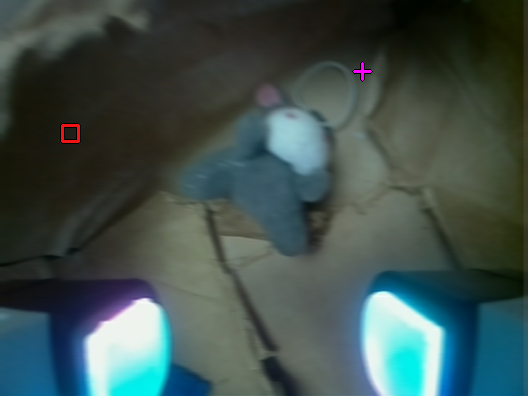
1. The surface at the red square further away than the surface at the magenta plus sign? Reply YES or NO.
NO
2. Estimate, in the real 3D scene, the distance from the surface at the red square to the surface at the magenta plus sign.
135 millimetres
